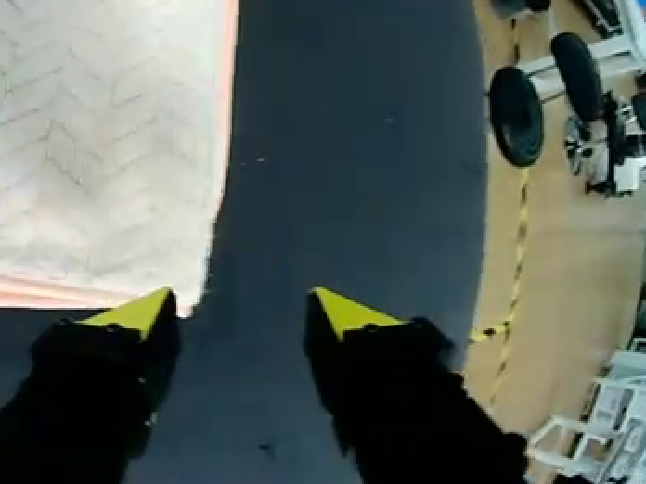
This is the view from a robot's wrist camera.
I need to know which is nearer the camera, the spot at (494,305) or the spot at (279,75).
spot at (279,75)
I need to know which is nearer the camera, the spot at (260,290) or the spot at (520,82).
spot at (260,290)
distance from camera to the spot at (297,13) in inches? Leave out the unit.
8.5
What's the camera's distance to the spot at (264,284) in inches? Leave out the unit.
8.9
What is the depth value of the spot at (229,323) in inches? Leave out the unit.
8.5
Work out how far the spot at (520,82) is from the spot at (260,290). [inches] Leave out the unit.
43.4
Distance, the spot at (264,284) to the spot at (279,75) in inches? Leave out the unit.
4.9
